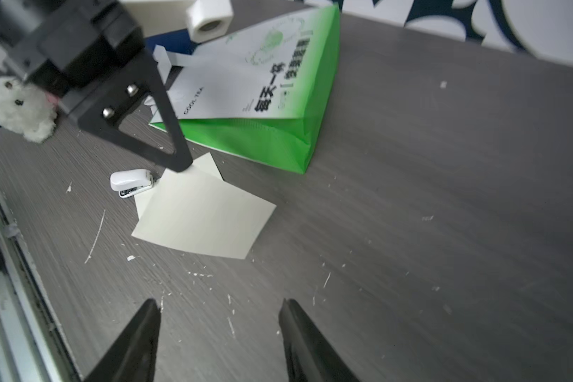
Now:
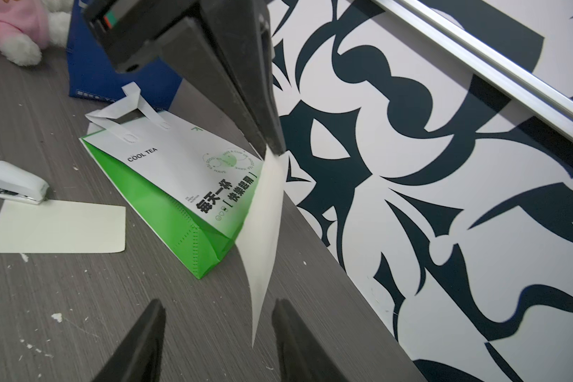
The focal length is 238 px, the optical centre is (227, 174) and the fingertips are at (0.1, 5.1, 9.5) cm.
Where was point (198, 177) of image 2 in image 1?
[247, 83]
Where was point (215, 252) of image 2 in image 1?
[301, 140]
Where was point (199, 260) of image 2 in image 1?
[293, 156]
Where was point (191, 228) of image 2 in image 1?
[270, 132]
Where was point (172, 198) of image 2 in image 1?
[233, 118]
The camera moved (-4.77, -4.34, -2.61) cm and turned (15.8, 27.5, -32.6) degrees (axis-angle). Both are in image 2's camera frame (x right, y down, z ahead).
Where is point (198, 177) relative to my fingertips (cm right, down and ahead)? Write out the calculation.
Same point in image 1: (247, 83)
Lens distortion: small, but non-square pixels can throw off triangulation
Estimated depth ≈ 35.6 cm
Right of the camera = (x − centre x) × depth / focal length = (198 − 227) × 35.6 / 238 = -4.3 cm
Down from the camera = (y − centre y) × depth / focal length = (177 − 174) × 35.6 / 238 = 0.4 cm
Offset = (right, down, depth) − fingertips = (-4.3, 0.4, 35.6) − (0.1, 5.1, 9.5) = (-4.4, -4.7, 26.1) cm
Between the fingers? no
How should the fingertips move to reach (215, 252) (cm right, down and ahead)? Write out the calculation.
Same point in image 1: (301, 140)
Lens distortion: small
Corrected for the turn = (301, 140) rotated by (-15.8, -27.5, 32.6) degrees = (177, 216)
Disparity in x = 177 − 215 = -38 px
Pixels from centre = 177 − 227 = -50 px
Depth = (focal length × move right − pixels from centre × move ahead) / disparity = (238 × (-4.77) − (-50) × (-2.61)) / (-38) = (-1135.26 − 130.5) / (-38) = -1265.76 / (-38) = 33.3 cm
Right of the camera ≈ -1.6 cm
Down from the camera ≈ 10.2 cm
Offset = (right, down, depth) − fingertips = (-1.6, 10.2, 33.3) − (0.1, 5.1, 9.5) = (-1.7, 5.1, 23.8) cm
Between the fingers? no
